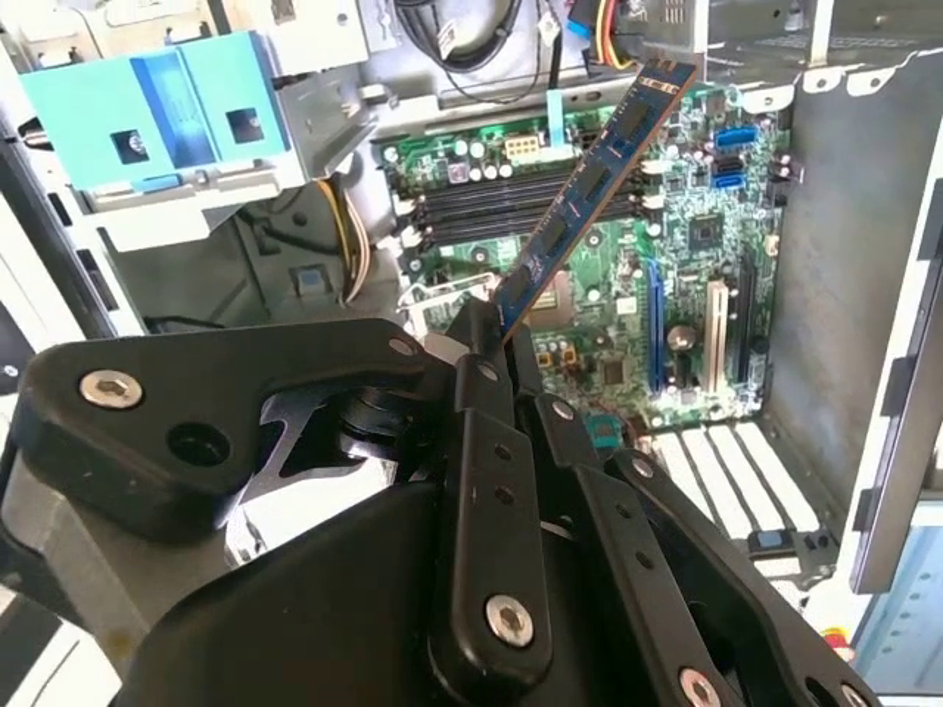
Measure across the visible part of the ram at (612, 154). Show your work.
True span ~ 7.1 cm
Opposite edges: (500, 317), (675, 65)
Span in pixels = sqrt((675 - 500)**2 + (317 - 65)**2) = 307 px
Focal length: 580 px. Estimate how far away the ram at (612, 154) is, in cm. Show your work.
Distance from the camera = focal length * true span / span in pixels = 580 * 7.1 / 307 = 13.4 cm
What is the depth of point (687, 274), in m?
0.39
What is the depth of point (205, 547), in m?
0.07
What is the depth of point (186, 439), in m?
0.07
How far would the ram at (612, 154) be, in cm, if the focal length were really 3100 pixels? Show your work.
Distance from the camera = focal length * true span / span in pixels = 3100 * 7.1 / 307 = 71.7 cm
